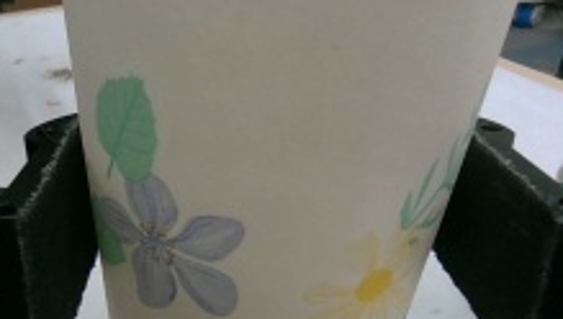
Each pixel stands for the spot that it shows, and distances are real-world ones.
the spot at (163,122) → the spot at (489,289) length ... 0.05 m
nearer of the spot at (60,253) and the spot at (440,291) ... the spot at (60,253)
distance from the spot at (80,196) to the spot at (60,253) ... 0.01 m
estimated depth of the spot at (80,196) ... 0.08 m
